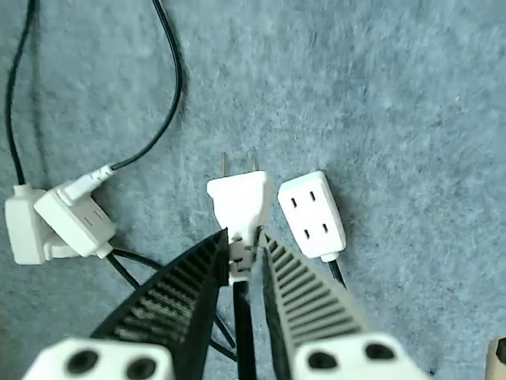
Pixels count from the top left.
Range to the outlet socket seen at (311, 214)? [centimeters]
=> Estimated at 21.4 cm.
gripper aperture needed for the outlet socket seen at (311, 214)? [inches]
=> About 1.2 in, judging by the image.
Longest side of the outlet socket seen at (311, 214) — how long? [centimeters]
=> Maybe 5.8 cm.
